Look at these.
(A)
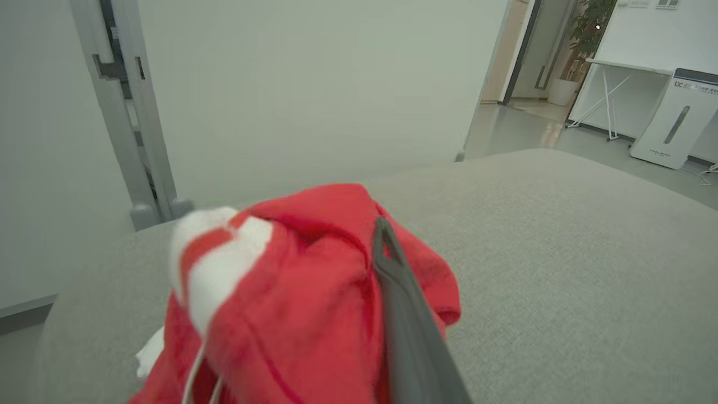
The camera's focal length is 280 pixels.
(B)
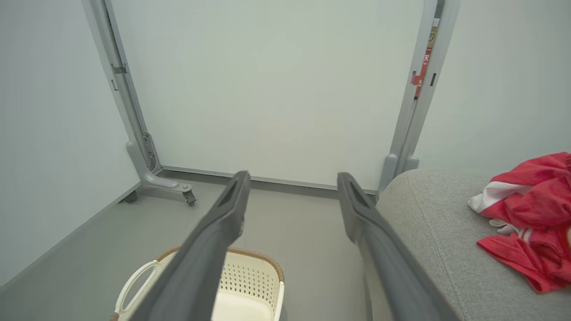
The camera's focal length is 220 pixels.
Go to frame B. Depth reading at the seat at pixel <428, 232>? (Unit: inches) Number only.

12.7

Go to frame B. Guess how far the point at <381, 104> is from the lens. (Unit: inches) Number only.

26.4

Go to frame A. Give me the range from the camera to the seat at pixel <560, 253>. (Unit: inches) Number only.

12.6

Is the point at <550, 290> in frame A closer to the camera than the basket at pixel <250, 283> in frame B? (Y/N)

Y.

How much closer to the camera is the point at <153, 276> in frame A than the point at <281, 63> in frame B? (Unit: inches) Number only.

17.2

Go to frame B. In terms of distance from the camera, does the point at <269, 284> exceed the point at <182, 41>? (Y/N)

N.

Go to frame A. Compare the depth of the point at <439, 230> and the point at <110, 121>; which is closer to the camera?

point at <439, 230>

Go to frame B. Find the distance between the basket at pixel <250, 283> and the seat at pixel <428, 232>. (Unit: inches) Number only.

16.0

